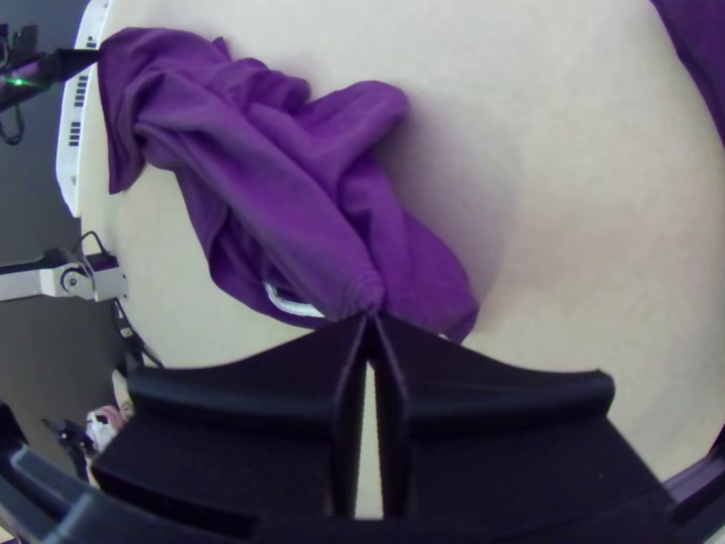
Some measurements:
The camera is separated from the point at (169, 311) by 41 cm.
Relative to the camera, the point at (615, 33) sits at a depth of 12 cm.
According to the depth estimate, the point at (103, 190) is 48 cm from the camera.
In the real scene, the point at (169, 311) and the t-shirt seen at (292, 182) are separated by 34 cm, point to point.
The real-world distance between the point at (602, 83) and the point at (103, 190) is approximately 70 cm.
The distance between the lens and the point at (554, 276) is 18 cm.
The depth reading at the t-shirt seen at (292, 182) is 18 cm.
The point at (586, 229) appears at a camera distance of 16 cm.
